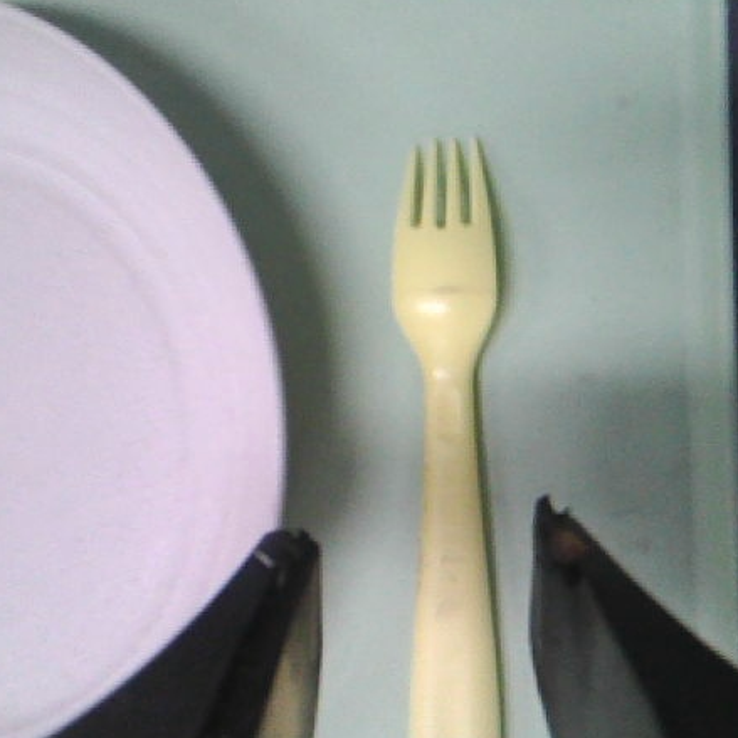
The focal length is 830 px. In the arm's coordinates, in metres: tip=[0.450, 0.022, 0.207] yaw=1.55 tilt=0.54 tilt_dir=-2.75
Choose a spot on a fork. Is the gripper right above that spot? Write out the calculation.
Fork: pixel (446, 246)
Spot straight below the gripper: (507, 537)
Error right in the picture ≈ -0.010 m
Error up in the picture ≈ 0.070 m
Picture right, in the arm's axes = (cos(yaw), sin(yaw)) = (cos(1.55), sin(1.55)) = (0.021, 1.000)
Picture up, in the arm's axes = (-sin(yaw), cos(yaw)) = (-1.000, 0.021)
Move = error right × picture right + error up × picture up = -0.010 × (0.021, 1.000) + 0.070 × (-1.000, 0.021) = (-0.070, -0.009) m
New position = tip + move = (0.450, 0.022) + (-0.070, -0.009) = (0.380, 0.013) m
Distance to move = √((-0.070)² + (-0.009)²) = 0.071 m
Lined up (within 0.02 m)? 0.071 ≥ 0.02, so no
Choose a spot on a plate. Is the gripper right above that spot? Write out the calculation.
Plate: pixel (79, 409)
Spot straight below the gripper: (507, 537)
Error right in the picture ≈ -0.111 m
Error up in the picture ≈ 0.035 m
Picture right, in the arm's axes = (cos(yaw), sin(yaw)) = (cos(1.55), sin(1.55)) = (0.021, 1.000)
Picture up, in the arm's axes = (-sin(yaw), cos(yaw)) = (-1.000, 0.021)
Move = error right × picture right + error up × picture up = -0.111 × (0.021, 1.000) + 0.035 × (-1.000, 0.021) = (-0.037, -0.110) m
New position = tip + move = (0.450, 0.022) + (-0.037, -0.110) = (0.413, -0.088) m
Distance to move = √((-0.037)² + (-0.110)²) = 0.116 m
Lined up (within 0.02 m)? 0.116 ≥ 0.02, so no
